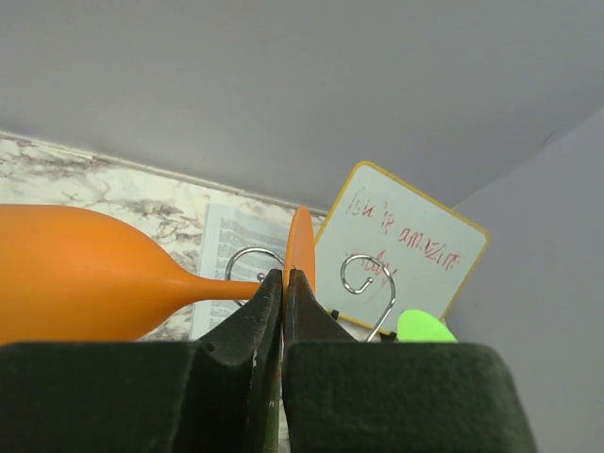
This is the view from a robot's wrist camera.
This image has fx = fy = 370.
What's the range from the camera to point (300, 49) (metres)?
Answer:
Somewhere near 0.53m.
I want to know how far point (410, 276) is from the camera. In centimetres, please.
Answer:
Approximately 73cm.
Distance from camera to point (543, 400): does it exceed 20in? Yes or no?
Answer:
yes
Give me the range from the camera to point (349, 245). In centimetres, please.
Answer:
Point (349, 245) sits about 67cm away.
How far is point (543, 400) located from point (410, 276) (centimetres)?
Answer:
I'd say 39cm.
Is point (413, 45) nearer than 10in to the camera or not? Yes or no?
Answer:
no
